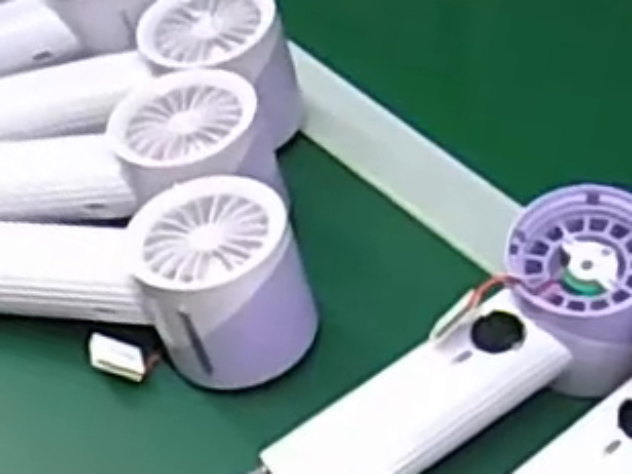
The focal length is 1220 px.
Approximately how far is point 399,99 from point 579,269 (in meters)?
0.496

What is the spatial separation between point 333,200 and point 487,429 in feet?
0.555

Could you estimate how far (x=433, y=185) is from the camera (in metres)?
0.584

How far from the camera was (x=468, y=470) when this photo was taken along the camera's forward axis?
0.464m

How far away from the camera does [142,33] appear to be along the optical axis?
23.32 inches

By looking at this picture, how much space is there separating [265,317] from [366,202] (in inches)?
4.48

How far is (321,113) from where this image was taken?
62.6 centimetres

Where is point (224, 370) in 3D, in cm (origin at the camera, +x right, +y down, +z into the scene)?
(-3.6, 5.4, 49.5)

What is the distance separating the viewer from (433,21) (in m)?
0.956

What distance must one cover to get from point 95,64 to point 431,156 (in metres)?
0.166

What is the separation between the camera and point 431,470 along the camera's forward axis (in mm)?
463

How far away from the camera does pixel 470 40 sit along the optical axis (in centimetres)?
94.4

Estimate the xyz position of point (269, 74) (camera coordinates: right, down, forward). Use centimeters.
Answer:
(-2.0, -7.3, 57.6)

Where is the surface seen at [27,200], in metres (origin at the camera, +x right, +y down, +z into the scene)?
(-0.125, -0.015, 0.564)

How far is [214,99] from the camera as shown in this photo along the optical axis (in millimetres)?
543

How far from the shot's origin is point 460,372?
46.4cm
